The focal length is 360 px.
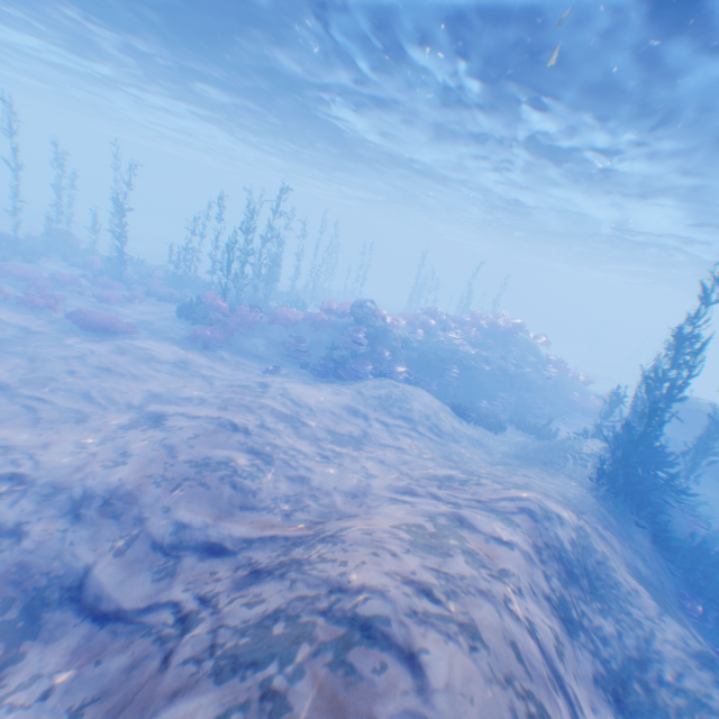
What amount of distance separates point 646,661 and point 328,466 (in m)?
6.30

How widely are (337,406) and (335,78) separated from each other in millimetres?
14107

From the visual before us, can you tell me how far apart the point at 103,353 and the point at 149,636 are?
11.9 metres

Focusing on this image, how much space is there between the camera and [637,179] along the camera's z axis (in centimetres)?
1691

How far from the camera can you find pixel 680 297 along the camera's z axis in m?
57.1

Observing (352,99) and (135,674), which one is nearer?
(135,674)

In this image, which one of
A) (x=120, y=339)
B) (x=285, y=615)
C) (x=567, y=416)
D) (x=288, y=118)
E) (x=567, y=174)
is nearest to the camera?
(x=285, y=615)

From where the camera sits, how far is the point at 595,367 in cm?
4775

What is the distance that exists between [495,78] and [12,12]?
25.3m

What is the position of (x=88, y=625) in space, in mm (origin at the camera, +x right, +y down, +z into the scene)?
(-3390, 3320, 4492)

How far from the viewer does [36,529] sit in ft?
18.4

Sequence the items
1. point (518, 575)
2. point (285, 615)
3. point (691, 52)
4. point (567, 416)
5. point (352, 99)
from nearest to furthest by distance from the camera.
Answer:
1. point (285, 615)
2. point (518, 575)
3. point (691, 52)
4. point (352, 99)
5. point (567, 416)

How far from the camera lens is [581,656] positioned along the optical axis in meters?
5.04

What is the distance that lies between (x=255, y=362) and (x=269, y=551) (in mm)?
12203

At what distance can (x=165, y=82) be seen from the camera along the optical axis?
23219 millimetres

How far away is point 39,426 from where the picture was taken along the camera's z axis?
8.60 m

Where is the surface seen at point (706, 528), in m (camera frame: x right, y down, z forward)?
(11.76, 5.74, 12.20)

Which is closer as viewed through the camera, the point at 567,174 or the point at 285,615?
the point at 285,615

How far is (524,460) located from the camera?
41.7 ft

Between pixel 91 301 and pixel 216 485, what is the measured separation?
1693 centimetres

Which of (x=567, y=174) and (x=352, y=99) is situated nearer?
(x=352, y=99)

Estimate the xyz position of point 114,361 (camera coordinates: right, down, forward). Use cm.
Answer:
(-866, 6, 1269)

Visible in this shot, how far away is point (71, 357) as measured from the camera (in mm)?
12188
